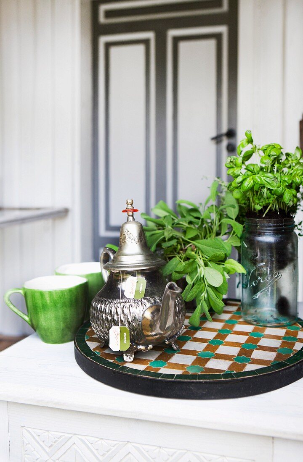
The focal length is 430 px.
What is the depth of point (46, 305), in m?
0.911
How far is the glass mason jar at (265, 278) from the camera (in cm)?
95.8
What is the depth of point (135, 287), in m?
0.766
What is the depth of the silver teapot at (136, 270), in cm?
78.0
